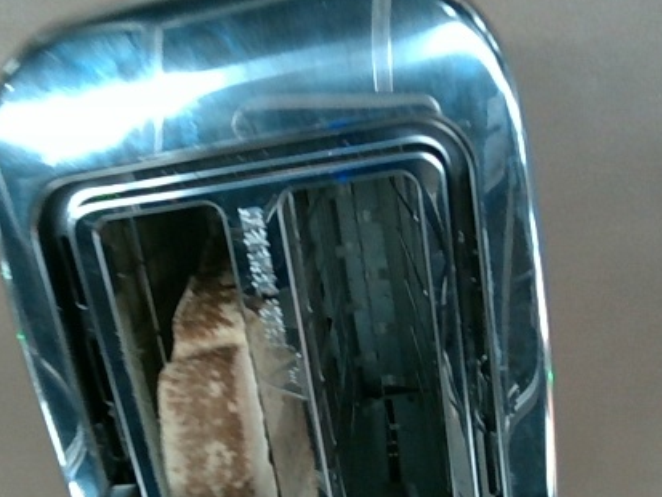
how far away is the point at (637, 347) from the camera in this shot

14.2 in

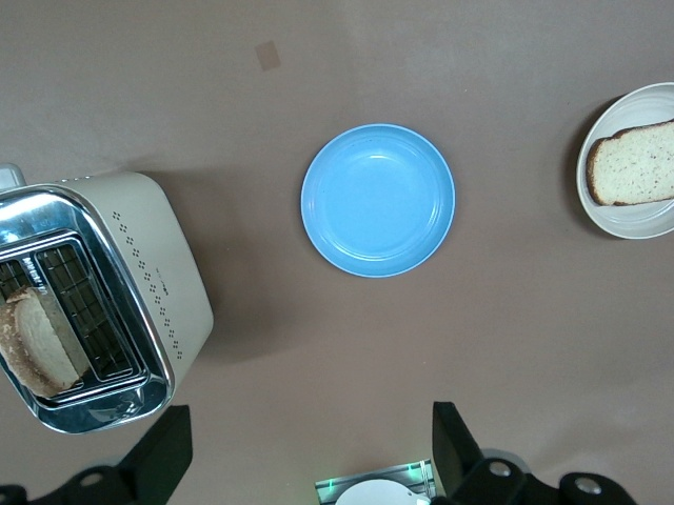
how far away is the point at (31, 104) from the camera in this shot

19.5 in

